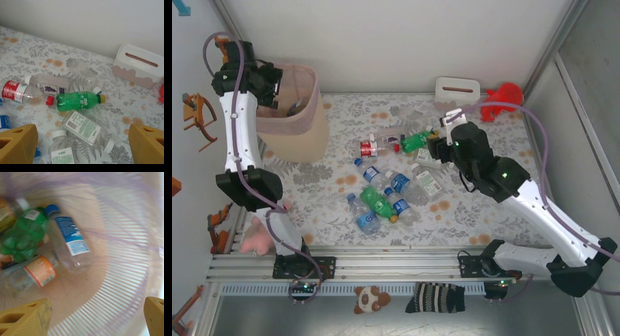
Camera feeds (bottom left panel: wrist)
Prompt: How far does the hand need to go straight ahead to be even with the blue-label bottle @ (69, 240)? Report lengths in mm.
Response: ~171 mm

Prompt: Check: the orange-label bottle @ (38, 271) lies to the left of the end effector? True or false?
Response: true

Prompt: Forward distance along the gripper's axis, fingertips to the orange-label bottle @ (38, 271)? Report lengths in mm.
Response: ~151 mm

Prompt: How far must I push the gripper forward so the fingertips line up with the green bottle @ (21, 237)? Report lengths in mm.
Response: ~155 mm

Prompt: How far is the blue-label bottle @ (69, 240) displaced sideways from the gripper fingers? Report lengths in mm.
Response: left by 52 mm

